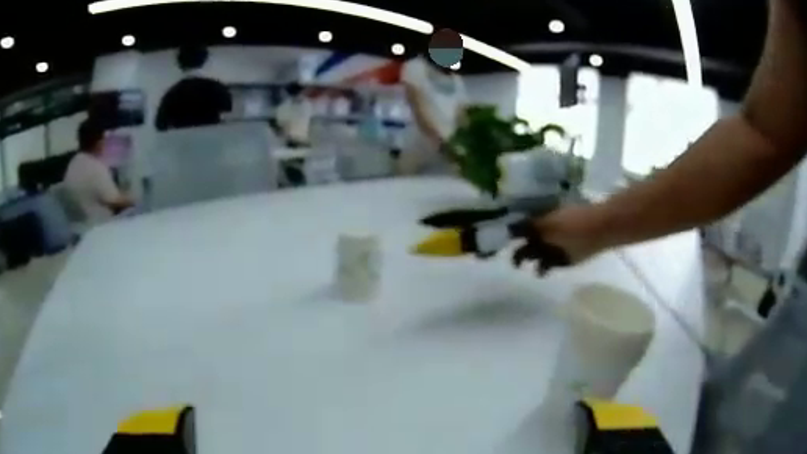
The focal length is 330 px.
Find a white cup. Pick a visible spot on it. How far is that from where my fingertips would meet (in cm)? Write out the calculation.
Where the fingertips would meet: at (370, 395), depth ≈ 12.4 cm
White cup: at (358, 252), depth ≈ 39.6 cm
Ahead = object depth - fingertip depth = 39.6 - 12.4 = 27.2 cm
Right of the fingertips ≈ -1.8 cm
Down from the fingertips ≈ -6.6 cm
Total distance = √(ahead² + right² + down²) = √(27.2² + (-1.8)² + (-6.6)²) = 28.0 cm
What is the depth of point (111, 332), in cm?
30.9
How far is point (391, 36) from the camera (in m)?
5.203
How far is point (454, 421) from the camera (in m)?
0.238
